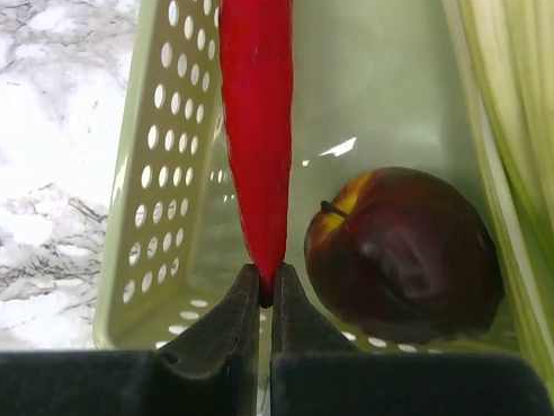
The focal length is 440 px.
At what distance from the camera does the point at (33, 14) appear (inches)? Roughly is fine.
9

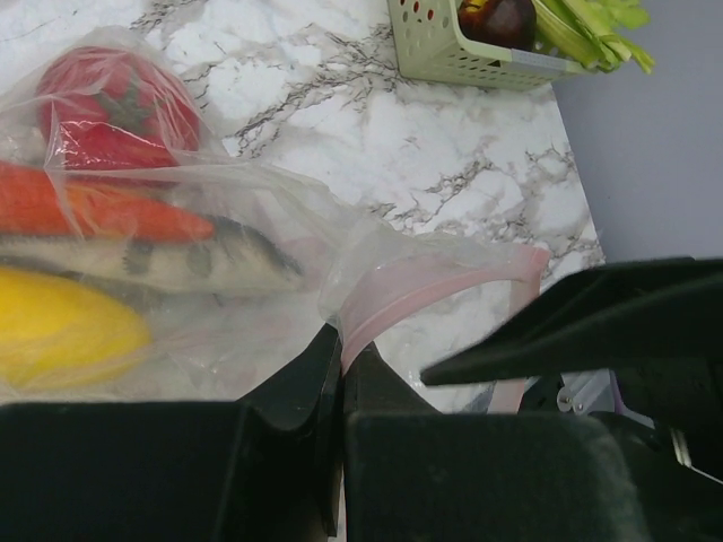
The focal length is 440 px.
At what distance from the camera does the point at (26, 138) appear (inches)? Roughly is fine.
9

